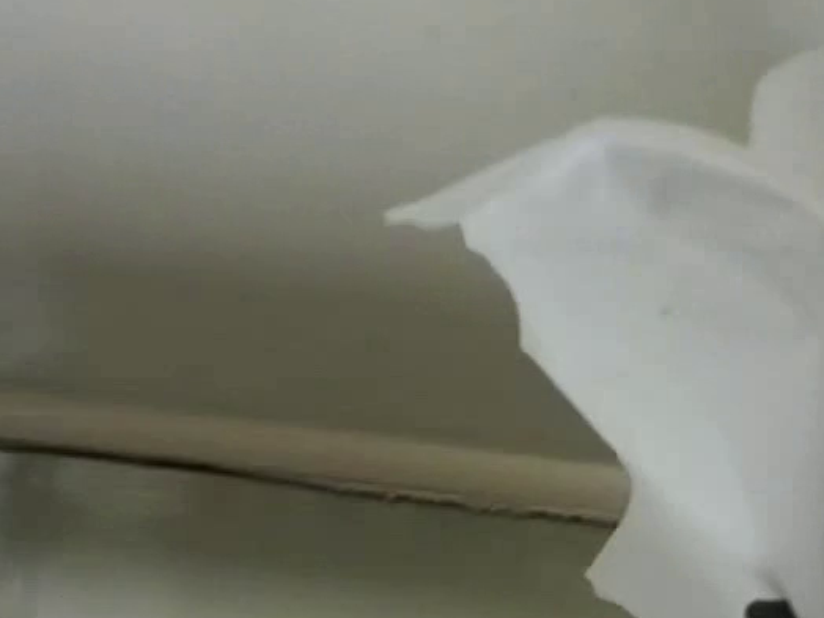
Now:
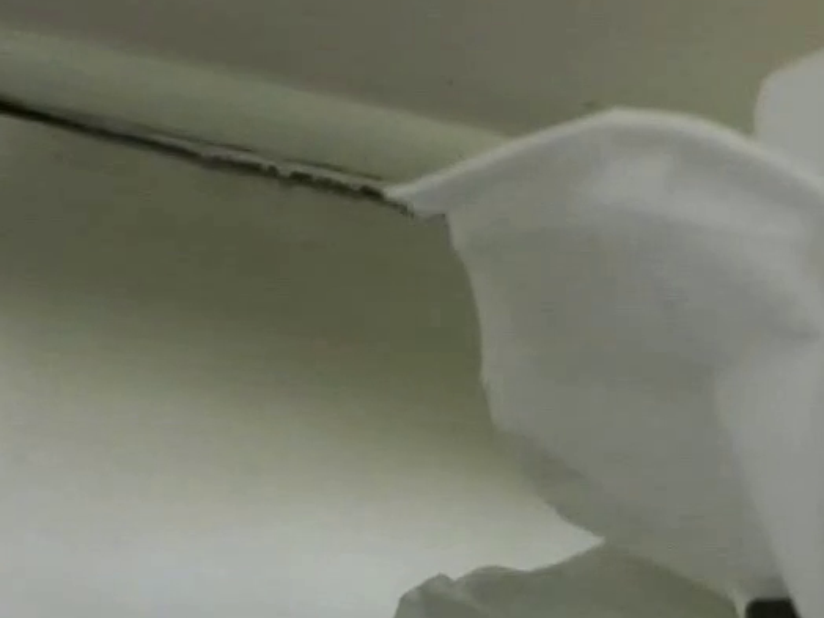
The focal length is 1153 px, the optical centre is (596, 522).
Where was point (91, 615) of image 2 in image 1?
out of view
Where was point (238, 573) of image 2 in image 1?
out of view
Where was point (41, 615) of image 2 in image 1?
out of view
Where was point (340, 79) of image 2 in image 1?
[424, 436]
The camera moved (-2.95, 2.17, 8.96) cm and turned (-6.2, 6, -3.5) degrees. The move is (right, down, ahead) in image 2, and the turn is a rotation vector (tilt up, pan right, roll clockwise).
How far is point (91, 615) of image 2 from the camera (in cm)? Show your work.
Same point in image 1: out of view, so can't triangulate
Depth by eye ≈ 45.2 cm
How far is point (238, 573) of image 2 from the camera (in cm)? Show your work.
Same point in image 1: out of view, so can't triangulate
Depth by eye ≈ 40.6 cm
